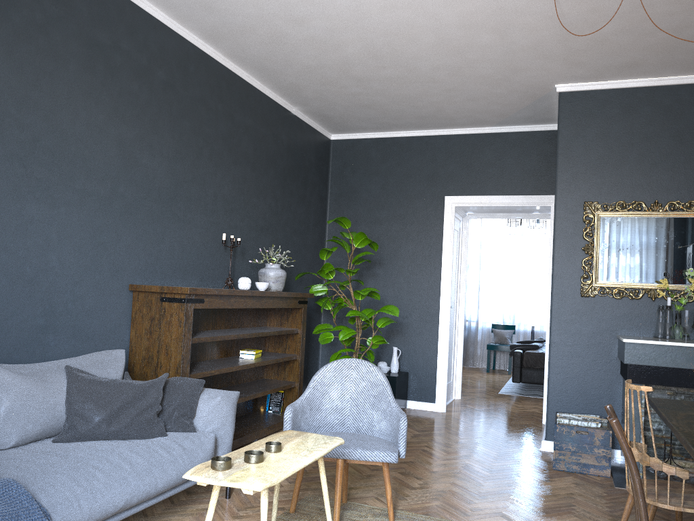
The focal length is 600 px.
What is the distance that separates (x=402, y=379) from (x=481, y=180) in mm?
2239

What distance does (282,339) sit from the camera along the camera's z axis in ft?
17.9

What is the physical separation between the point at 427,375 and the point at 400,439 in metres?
3.37

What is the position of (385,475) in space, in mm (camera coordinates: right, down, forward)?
(201, 1079, 3154)

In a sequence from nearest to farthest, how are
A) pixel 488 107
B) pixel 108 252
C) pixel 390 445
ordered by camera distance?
pixel 390 445 < pixel 108 252 < pixel 488 107

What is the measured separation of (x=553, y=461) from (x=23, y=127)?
13.0ft

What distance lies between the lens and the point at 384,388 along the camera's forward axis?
10.9ft

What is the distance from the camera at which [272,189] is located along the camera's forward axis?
5.63 m

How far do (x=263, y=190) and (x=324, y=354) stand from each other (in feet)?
7.25

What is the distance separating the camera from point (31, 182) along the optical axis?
3.13 metres

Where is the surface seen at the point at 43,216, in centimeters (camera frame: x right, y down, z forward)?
(-162, -28, 321)

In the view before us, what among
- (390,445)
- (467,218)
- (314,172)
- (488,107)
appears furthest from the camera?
(467,218)

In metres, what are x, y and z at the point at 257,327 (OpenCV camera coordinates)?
(-0.79, 0.51, 5.33)

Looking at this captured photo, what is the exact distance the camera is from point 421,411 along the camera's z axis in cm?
627

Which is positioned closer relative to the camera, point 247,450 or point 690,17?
point 247,450

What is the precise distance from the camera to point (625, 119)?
4.81 m

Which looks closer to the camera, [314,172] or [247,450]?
[247,450]

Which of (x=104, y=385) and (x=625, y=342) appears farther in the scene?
(x=625, y=342)

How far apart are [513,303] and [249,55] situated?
721 cm

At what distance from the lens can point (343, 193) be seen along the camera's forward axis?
685 centimetres

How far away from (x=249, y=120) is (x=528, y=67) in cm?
233

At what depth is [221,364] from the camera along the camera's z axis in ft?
14.5

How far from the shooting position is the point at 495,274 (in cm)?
1063
